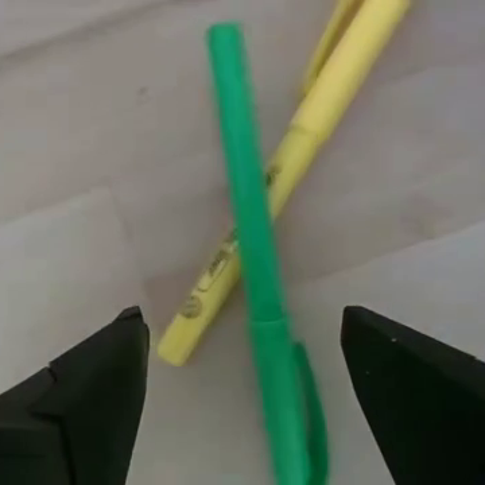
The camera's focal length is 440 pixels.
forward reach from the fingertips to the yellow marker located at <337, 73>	32 mm
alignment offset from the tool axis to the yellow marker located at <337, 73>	27 mm to the right; 59 mm up
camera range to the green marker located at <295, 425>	115 mm
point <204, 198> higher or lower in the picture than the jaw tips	higher
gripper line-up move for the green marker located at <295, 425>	15 mm to the right; 28 mm down
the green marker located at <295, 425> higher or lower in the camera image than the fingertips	lower
